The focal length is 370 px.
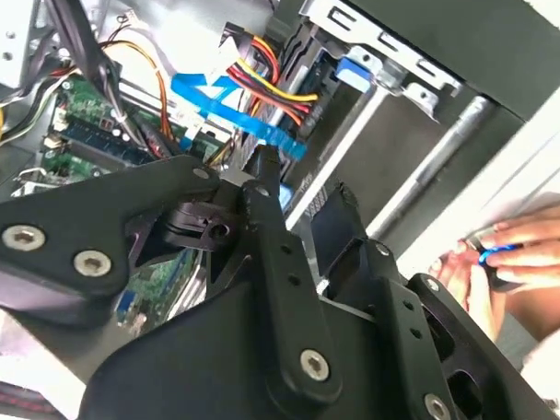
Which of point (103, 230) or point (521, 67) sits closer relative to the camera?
point (103, 230)

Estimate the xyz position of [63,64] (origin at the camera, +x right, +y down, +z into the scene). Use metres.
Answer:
(-0.167, -0.112, 0.276)

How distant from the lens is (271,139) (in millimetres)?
187

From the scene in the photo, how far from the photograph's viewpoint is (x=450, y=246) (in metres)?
0.449

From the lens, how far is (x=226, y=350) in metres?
0.066

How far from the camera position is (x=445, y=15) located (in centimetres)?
14.7

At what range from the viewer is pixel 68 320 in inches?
2.49

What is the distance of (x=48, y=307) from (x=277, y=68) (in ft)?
0.670

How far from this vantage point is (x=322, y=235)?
0.150 metres

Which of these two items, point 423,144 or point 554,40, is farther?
point 423,144

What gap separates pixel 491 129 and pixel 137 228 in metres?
0.168

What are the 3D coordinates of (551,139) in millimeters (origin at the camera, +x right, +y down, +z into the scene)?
(281, -73, 374)

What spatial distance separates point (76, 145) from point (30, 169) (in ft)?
0.179

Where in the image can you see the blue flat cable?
(228, 111)

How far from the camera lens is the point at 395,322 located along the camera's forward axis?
0.083 meters

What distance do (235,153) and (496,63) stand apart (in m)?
0.175

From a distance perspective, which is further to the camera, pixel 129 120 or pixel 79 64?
pixel 129 120

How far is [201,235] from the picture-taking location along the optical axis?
10.9cm
